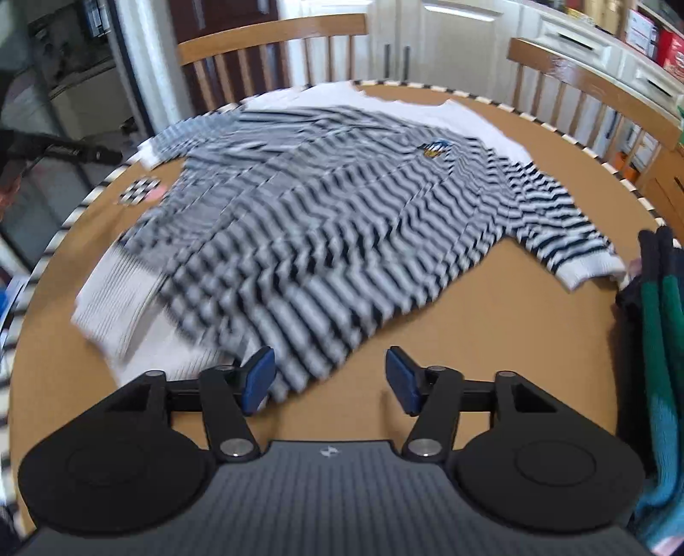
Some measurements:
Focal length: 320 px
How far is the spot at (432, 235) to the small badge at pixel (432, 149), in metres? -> Around 0.137 metres.
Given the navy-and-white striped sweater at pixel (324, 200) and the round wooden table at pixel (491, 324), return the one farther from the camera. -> The navy-and-white striped sweater.
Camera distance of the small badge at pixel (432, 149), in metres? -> Around 0.309 metres.
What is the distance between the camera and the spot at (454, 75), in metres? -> Around 0.917 metres.
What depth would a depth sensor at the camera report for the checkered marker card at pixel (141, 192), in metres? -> Around 0.296 metres.
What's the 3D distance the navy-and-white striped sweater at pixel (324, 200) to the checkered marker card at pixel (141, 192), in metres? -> Around 0.214 metres.
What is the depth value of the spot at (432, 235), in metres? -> Around 0.230 metres.
